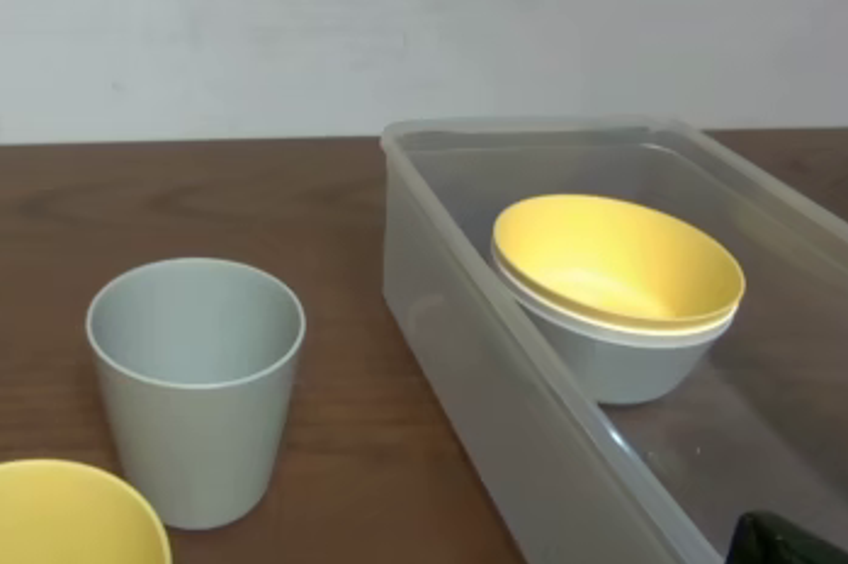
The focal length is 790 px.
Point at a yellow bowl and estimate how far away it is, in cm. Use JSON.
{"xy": [608, 256], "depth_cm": 42.0}
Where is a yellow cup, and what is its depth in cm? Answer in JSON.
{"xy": [69, 560], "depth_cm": 23.2}
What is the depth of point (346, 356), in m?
0.41
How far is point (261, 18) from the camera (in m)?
0.56
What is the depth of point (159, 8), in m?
0.55
